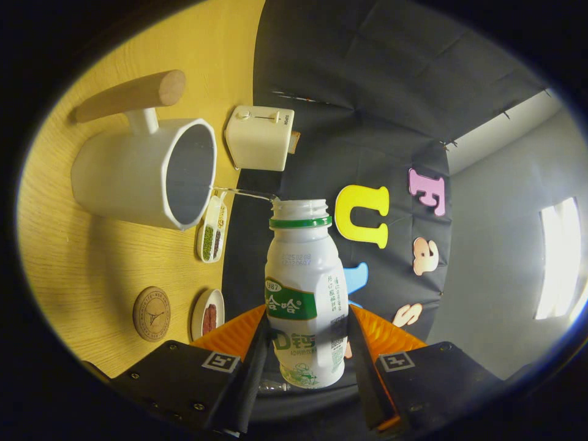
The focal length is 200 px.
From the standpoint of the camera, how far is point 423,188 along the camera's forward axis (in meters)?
1.030

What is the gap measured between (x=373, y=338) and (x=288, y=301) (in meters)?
0.054

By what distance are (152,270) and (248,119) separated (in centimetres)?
52.3

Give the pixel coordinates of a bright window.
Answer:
(558,258)

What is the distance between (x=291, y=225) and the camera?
0.105m

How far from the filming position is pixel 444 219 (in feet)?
3.345

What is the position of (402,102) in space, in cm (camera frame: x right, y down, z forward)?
(61.3, -82.0, 86.3)

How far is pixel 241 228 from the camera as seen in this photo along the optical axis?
79.4 cm

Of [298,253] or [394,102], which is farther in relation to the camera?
[394,102]

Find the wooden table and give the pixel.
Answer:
(98, 258)

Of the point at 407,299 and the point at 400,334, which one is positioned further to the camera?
the point at 407,299

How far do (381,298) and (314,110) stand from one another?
1204mm

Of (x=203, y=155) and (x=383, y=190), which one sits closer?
(x=203, y=155)

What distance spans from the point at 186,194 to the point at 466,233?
86.00 inches

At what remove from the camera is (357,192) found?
3.061 feet

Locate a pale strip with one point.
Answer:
[503,125]

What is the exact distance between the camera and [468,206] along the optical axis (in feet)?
4.777

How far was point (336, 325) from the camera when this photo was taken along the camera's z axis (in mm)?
105

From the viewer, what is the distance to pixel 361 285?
82.9 cm

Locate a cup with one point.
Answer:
(144, 174)

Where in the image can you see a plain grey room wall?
(497, 258)

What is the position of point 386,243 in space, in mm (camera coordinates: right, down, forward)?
(448, 127, 901)
